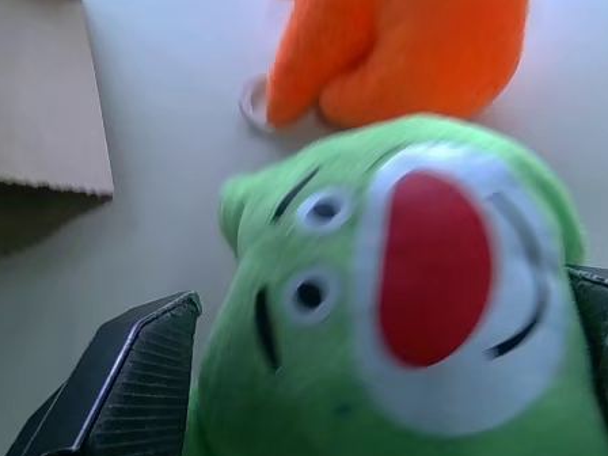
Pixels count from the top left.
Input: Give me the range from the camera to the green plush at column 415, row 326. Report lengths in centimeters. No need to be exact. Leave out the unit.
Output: 8
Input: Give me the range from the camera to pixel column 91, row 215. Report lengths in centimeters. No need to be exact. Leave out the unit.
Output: 16
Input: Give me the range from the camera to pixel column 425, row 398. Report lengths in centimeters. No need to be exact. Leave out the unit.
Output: 8
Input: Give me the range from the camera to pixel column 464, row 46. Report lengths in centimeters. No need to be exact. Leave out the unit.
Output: 16
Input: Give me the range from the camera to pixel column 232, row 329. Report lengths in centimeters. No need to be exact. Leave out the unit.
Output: 10
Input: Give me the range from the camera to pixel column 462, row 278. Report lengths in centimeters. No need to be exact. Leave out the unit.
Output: 9
